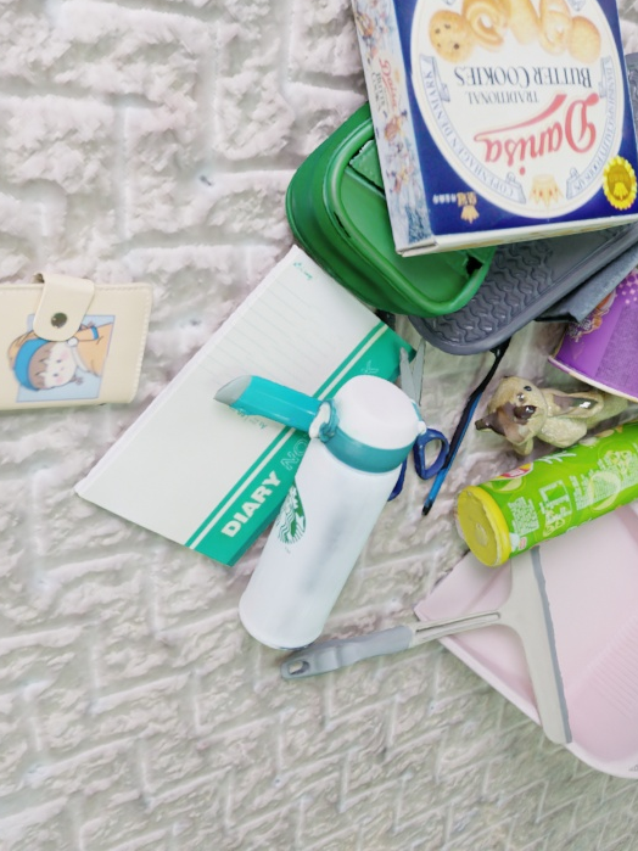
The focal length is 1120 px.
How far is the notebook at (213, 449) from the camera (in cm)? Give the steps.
Edge pixels: (368, 306), (160, 535)
True span across the view: about 20.9 cm
Span in pixels = sqrt((368 - 160)^2 + (535 - 306)^2) = 309 px
Depth = focal length * true span / span in pixels = 1120 * 20.9 / 309 = 75.8 cm
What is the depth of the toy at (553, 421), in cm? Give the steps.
Edge pixels: (493, 390), (622, 412)
True span across the view: about 11.1 cm
Span in pixels = sqrt((622 - 493)^2 + (412 - 390)^2) = 131 px
Depth = focal length * true span / span in pixels = 1120 * 11.1 / 131 = 94.9 cm
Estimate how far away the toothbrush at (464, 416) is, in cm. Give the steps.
Edge pixels: (509, 338), (423, 515)
True span across the view: about 16.1 cm
Span in pixels = sqrt((509 - 423)^2 + (515 - 338)^2) = 197 px
Depth = focal length * true span / span in pixels = 1120 * 16.1 / 197 = 91.5 cm
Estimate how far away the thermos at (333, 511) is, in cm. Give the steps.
Edge pixels: (285, 386), (285, 649)
True span across the view: about 18.5 cm
Span in pixels = 649 - 386 = 263 px
Depth = focal length * true span / span in pixels = 1120 * 18.5 / 263 = 78.8 cm
